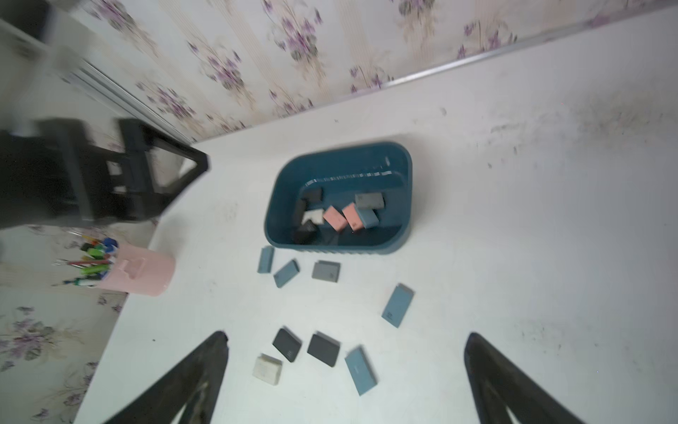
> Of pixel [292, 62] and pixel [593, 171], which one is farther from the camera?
pixel [292, 62]
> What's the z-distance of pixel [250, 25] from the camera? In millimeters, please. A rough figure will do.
480mm
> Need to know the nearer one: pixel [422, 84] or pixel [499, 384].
pixel [499, 384]
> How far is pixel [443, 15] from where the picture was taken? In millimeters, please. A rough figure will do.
430mm
